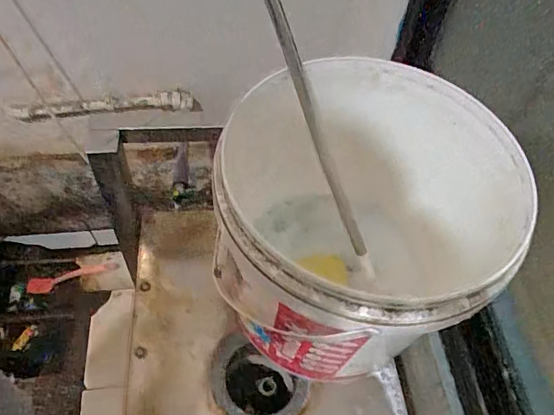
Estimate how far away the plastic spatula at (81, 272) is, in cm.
154.9
